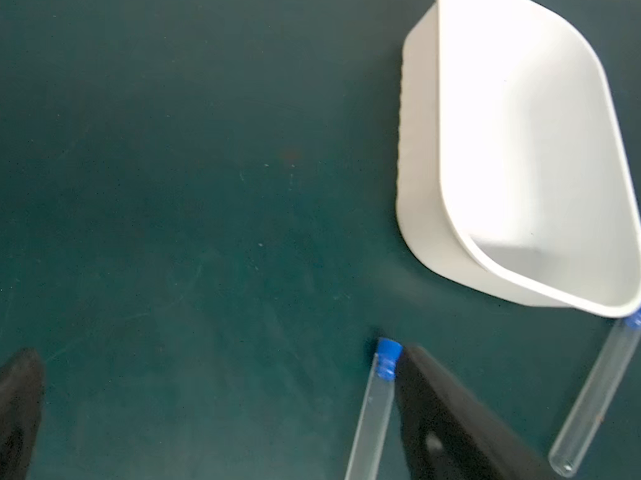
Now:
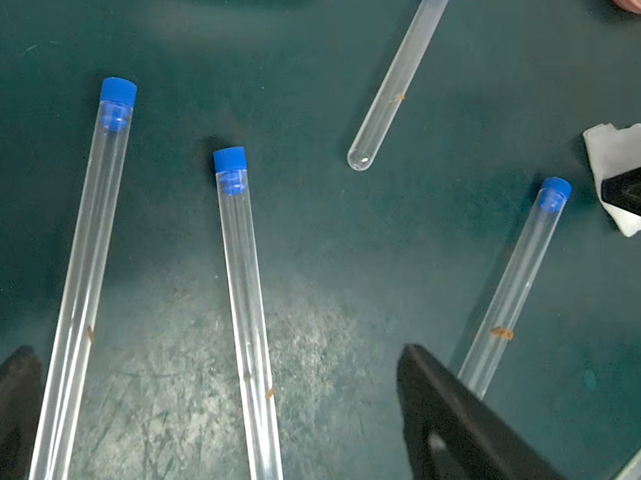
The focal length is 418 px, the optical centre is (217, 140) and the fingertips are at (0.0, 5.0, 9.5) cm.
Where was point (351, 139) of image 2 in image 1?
[552, 441]
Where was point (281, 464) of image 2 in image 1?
out of view
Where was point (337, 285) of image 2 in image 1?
out of view
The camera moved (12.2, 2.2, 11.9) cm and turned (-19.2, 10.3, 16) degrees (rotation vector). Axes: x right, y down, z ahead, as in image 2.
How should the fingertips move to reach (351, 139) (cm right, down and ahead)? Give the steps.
Same point in image 1: (552, 441)
Lens distortion: small
With the camera's turn undone = (552, 441) rotated by (19.2, -10.3, -16) degrees = (449, 178)
Parallax in x = 449 − 351 = 98 px
Pixels from centre = 449 − 217 = 232 px
Depth = (focal length × move right − pixels from centre × move ahead) / parallax = (418 × 12.2 − 232 × 11.9) / 98 = (5099.6 − 2760.8) / 98 = 2338.8 / 98 = 23.9 cm
Right of the camera = (x − centre x) × depth / focal length = (351 − 217) × 23.9 / 418 = 7.7 cm
Down from the camera = (y − centre y) × depth / focal length = (139 − 140) × 23.9 / 418 = -0.1 cm
Offset = (right, down, depth) − fingertips = (7.7, -0.1, 23.9) − (0.0, 5.0, 9.5) = (7.7, -5.1, 14.4) cm
Would the fingertips close on that exact spot? no
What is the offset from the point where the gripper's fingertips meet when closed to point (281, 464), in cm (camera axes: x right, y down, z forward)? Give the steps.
Same point in image 1: out of view, so can't triangulate
Estimated depth ≈ 19.3 cm
Right of the camera ≈ 2.9 cm
Down from the camera ≈ 14.1 cm
Offset = (right, down, depth) − fingertips = (2.9, 14.1, 19.3) − (0.0, 5.0, 9.5) = (2.9, 9.1, 9.8) cm
Would the fingertips close on that exact spot? no
